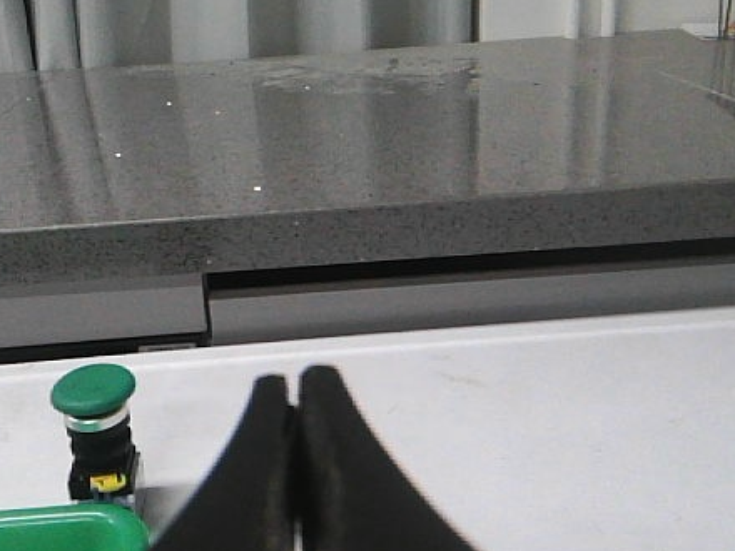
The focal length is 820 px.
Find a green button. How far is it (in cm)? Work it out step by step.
Pixel: (96, 389)
Endpoints: (52, 390), (132, 390)
Span in the image = 132 - 52 = 80 px
Physical span ≈ 3.7 cm
Distance = focal length × physical span / span in the image = 820 × 3.7 / 80 = 37.9 cm
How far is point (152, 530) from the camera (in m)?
0.402
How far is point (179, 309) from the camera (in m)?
0.564
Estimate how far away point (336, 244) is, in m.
0.534
